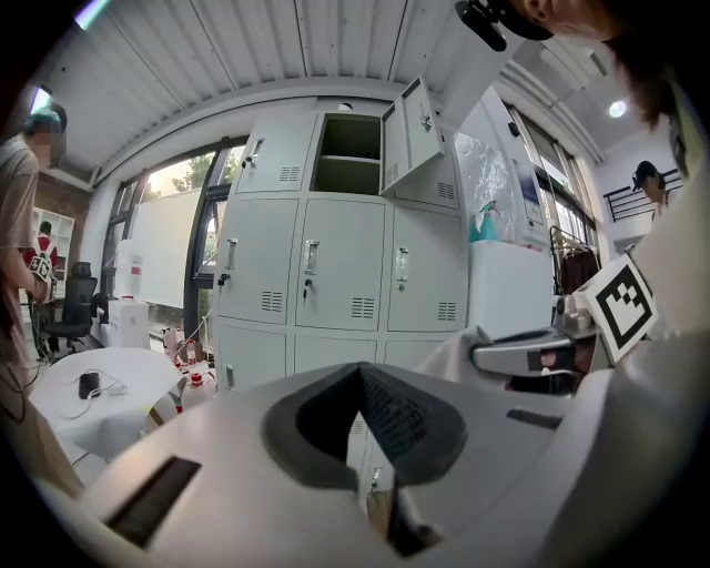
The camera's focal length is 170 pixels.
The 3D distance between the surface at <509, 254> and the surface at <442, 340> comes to four hundred six millimetres.
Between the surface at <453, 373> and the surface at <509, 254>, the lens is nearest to the surface at <453, 373>.
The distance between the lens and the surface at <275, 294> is five hundred six millimetres.
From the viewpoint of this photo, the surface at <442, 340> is five hundred thirty millimetres away.
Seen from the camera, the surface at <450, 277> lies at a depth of five hundred forty-three millimetres.
